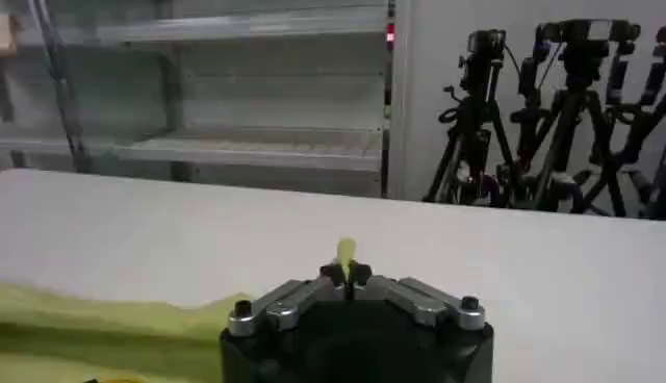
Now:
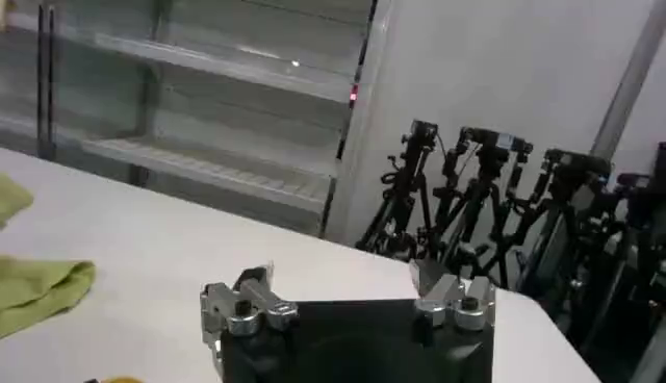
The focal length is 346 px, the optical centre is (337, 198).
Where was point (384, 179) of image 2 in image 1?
[443, 118]
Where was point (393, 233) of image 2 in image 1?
[469, 177]
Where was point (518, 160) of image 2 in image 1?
[620, 53]
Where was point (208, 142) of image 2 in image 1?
[242, 121]
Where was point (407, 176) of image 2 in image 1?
[473, 106]
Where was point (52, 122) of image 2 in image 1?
[81, 137]
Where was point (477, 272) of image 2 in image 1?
[577, 206]
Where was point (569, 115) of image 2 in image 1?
out of view
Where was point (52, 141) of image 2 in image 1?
[86, 155]
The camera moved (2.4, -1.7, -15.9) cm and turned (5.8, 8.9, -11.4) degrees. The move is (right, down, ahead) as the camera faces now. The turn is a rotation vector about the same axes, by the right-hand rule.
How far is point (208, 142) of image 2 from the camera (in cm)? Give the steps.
In image 1: (242, 121)
Lens distortion: small
Without the rotation = (242, 121) rotated by (-5.8, -8.9, 11.4) degrees = (199, 131)
Disparity in y = 131 - 142 = -11 px
Pixels from centre = 131 - 198 = -67 px
Depth = (focal length * move down - pixels from centre * move ahead) / disparity = (346 * (-1.7) - (-67) * (-15.9)) / (-11) = (-588.2 - 1065.3) / (-11) = -1653.5 / (-11) = 150.3 cm
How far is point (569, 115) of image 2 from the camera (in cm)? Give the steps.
In image 1: out of view, so can't triangulate
Depth by eye: about 149.1 cm
